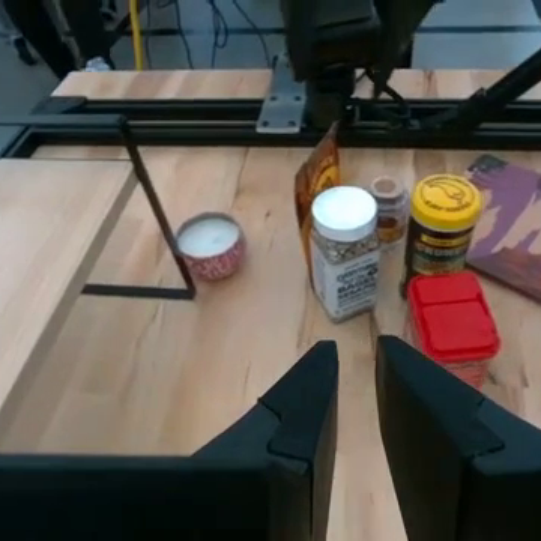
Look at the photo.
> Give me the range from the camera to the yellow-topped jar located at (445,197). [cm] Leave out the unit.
33.6
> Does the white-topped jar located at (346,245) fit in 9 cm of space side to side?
yes
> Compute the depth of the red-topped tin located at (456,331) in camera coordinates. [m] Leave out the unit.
0.298
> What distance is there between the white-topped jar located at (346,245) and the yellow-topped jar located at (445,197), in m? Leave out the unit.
0.076
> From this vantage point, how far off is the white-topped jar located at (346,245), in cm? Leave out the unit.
34.1
